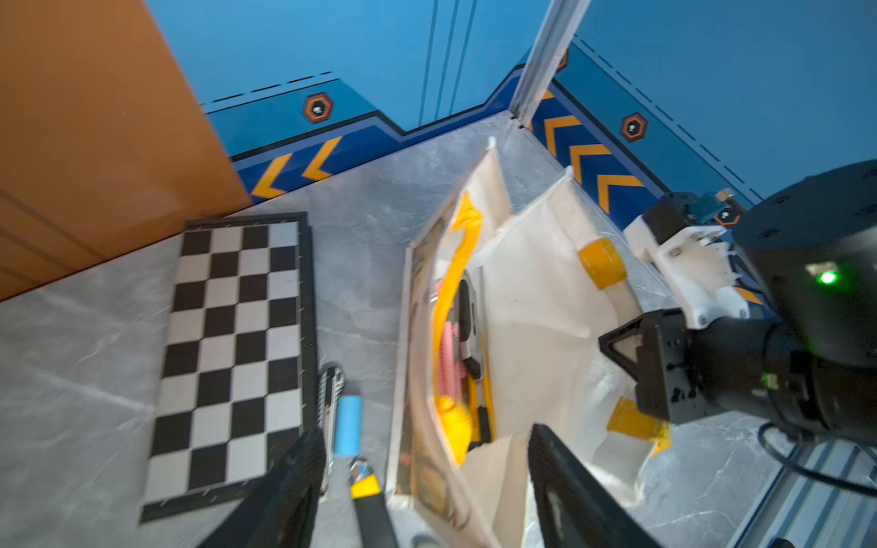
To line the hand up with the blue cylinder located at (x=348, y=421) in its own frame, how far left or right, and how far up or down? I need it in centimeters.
Left 9.3 cm / down 21.6 cm.
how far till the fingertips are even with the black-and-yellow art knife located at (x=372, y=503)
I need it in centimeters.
13.1 cm.
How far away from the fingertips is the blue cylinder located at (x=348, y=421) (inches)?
11.6 in.
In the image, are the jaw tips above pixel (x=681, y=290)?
No.
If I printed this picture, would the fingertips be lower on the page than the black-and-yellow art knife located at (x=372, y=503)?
No.
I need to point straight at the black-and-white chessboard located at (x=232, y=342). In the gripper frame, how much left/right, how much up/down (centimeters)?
Left 23.1 cm / down 14.5 cm.
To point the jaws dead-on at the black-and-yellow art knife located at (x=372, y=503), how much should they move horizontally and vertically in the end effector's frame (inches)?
Left 2.5 in / down 11.1 in.
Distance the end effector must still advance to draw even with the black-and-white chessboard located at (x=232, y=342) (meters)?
0.220 m.
